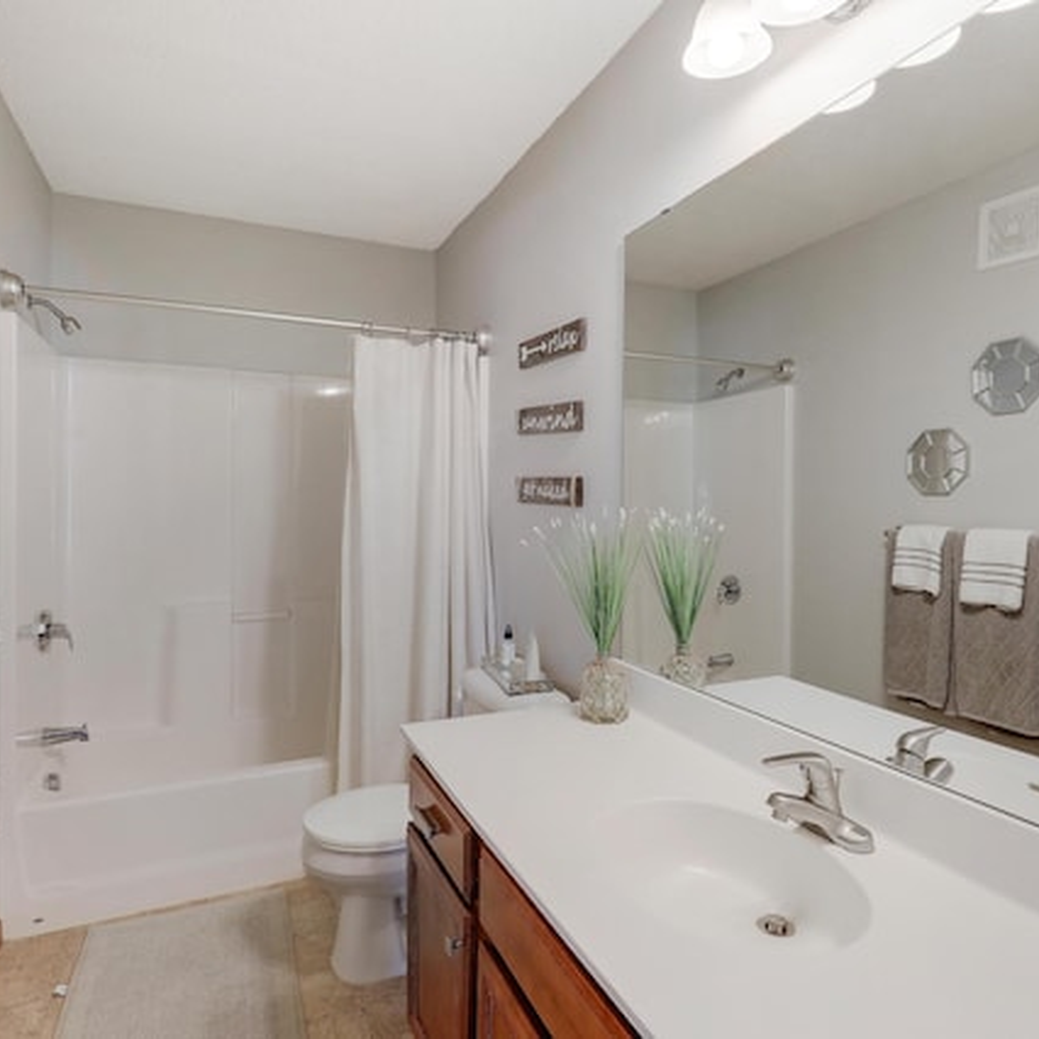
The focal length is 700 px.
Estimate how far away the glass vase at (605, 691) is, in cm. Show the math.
Edge pixels: (602, 657), (602, 724)
Physical size: about 15.9 cm
Size in pixels = 724 - 657 = 67 px
Depth = focal length * physical size / size in pixels = 700 * 15.9 / 67 = 166.1 cm
